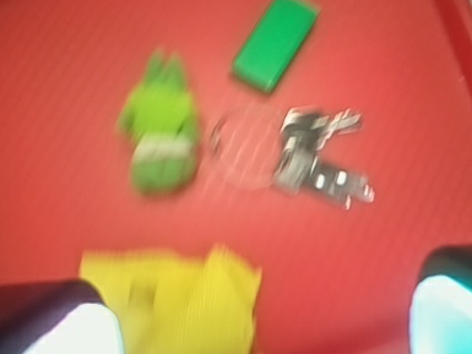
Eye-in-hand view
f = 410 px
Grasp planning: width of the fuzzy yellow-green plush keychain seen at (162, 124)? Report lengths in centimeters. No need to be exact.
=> ~4cm
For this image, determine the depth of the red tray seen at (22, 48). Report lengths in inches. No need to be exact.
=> ~10in
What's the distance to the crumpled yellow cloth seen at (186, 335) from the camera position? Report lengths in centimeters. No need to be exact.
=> ~22cm
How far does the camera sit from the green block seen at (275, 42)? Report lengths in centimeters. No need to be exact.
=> ~25cm
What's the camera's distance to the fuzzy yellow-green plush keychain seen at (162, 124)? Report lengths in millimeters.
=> ~221mm
